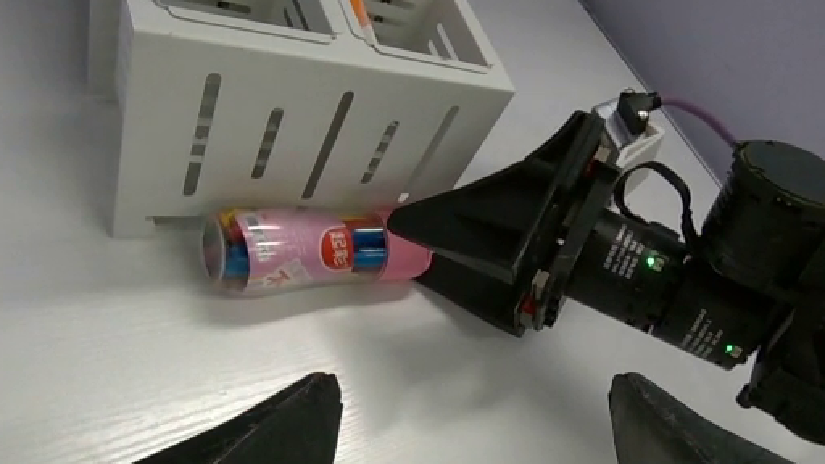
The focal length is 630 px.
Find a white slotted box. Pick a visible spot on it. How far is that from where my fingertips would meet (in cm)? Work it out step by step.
Where the fingertips would meet: at (472, 384), depth: about 14.9 cm
White slotted box: at (252, 84), depth: about 27.7 cm
Forward = object depth - fingertip depth = 27.7 - 14.9 = 12.8 cm
Right of the fingertips: about -10.3 cm
Down from the fingertips: about -11.8 cm
Distance = sqrt(forward^2 + right^2 + down^2) = sqrt(12.8^2 + (-10.3)^2 + (-11.8)^2) = 20.2 cm
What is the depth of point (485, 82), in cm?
33.7
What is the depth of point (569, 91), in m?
0.660
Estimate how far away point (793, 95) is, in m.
0.705
